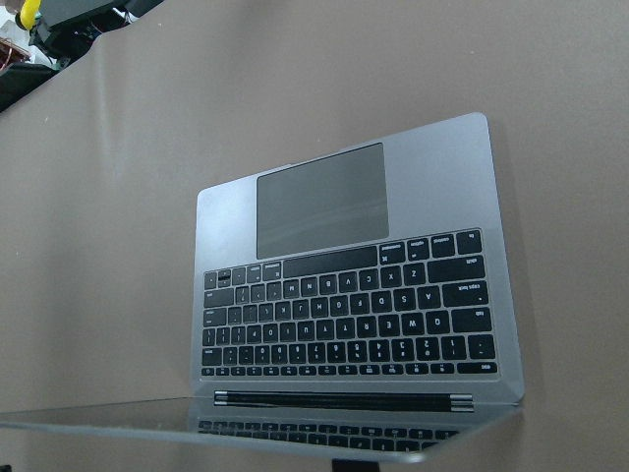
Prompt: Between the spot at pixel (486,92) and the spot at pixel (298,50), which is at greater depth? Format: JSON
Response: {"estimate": "spot at pixel (298,50)"}

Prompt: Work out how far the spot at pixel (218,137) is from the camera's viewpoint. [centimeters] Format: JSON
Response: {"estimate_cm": 50.7}

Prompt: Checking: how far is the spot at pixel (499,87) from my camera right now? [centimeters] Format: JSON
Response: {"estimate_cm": 35.1}

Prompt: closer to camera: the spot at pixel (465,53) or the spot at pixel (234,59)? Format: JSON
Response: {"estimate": "spot at pixel (465,53)"}

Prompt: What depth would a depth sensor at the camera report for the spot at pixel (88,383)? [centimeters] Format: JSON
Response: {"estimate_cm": 54.2}

